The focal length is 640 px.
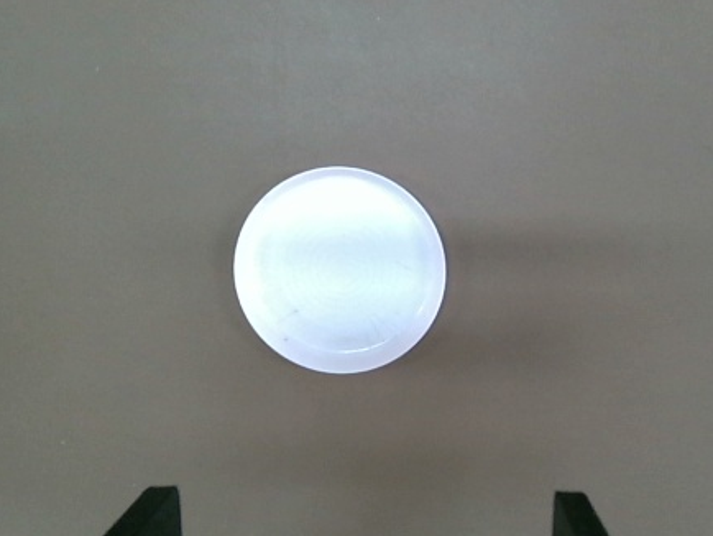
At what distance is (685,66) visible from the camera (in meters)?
0.519

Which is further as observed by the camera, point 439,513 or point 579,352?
point 439,513

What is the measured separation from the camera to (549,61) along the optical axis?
1.733ft

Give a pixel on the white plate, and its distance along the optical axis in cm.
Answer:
[340,267], 57.2 cm

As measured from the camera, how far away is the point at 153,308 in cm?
60.0

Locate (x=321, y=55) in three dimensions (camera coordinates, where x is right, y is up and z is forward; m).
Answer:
(-0.029, 0.179, 0.543)

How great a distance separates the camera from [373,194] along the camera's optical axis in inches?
21.83

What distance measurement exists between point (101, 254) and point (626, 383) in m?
0.499

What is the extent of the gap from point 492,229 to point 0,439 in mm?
509

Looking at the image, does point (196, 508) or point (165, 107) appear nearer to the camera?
point (165, 107)

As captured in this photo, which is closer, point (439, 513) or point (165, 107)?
point (165, 107)

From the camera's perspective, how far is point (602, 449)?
0.593 meters

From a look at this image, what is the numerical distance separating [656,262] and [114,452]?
543 mm

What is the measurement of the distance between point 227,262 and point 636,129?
0.380 meters

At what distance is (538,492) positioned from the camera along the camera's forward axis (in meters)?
0.606

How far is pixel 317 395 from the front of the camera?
0.605 m

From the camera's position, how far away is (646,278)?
0.558 meters

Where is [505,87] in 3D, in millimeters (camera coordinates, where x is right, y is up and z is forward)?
(127, 154, 535)
